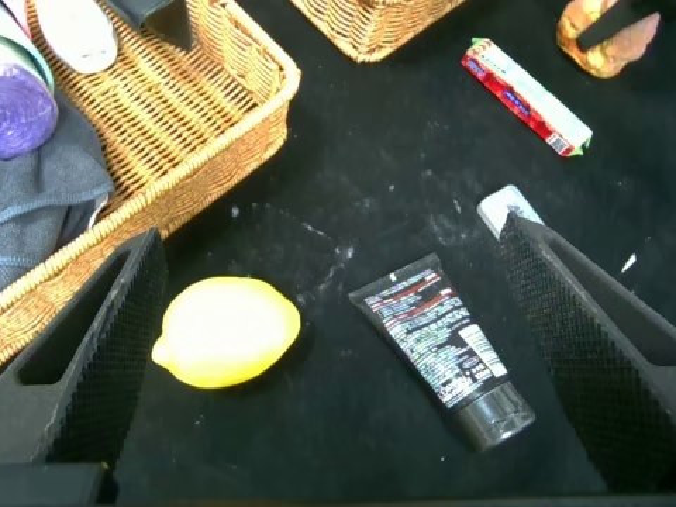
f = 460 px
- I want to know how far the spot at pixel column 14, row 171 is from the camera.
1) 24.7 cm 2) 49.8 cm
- 1
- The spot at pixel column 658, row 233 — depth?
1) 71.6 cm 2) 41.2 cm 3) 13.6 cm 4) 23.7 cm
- 2
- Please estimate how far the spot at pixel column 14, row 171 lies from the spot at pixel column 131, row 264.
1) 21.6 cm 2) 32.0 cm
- 1
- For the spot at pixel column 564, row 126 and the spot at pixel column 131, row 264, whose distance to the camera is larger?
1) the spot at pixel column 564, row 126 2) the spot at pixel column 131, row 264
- 1
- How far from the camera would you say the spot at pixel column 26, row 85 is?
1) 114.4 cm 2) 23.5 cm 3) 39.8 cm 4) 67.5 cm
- 2
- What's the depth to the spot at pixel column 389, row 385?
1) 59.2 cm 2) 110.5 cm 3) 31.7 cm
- 3
